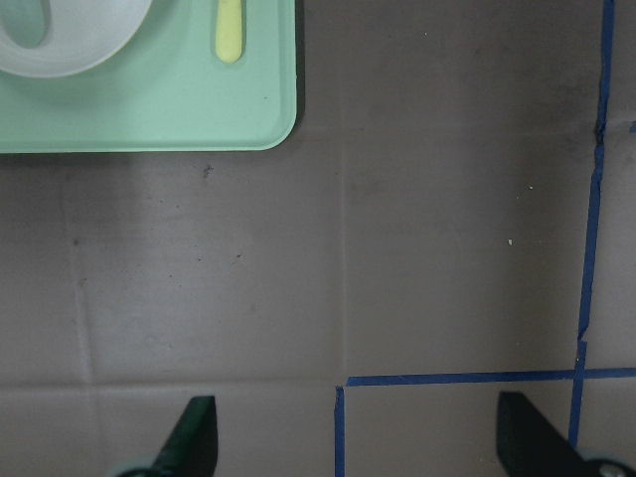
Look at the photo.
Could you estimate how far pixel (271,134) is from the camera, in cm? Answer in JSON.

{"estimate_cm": 40.4}

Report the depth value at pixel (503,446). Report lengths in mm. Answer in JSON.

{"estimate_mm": 141}

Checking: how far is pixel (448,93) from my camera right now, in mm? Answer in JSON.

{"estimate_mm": 401}

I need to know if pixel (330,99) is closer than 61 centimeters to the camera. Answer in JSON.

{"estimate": true}

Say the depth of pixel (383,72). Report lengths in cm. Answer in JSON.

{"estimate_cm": 39.7}

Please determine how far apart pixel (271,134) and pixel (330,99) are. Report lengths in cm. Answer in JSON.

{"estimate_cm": 5.9}

